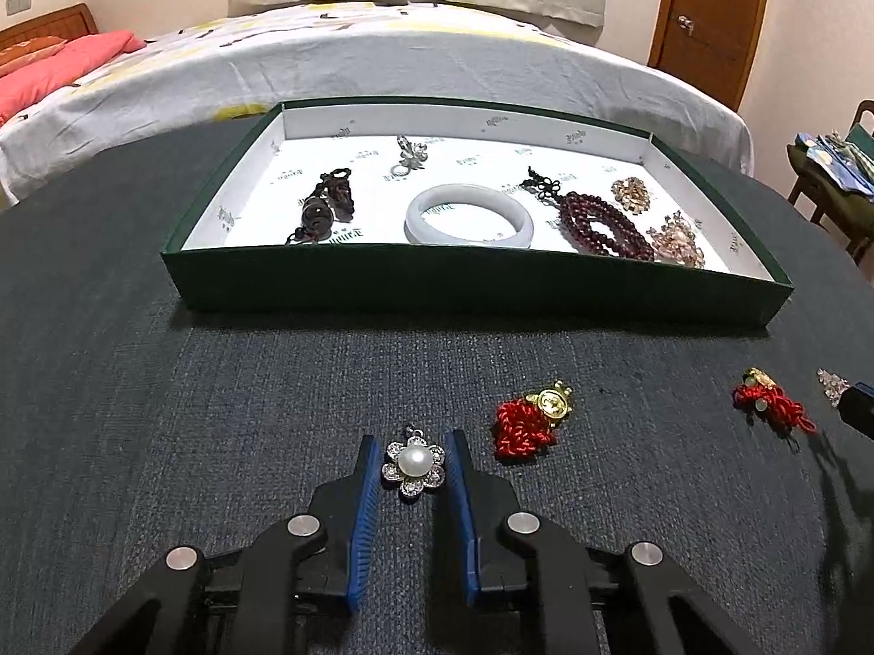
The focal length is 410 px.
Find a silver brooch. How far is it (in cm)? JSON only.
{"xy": [414, 466], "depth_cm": 12.2}
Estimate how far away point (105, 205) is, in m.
0.251
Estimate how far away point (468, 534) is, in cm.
7.8
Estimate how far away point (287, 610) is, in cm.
5.5
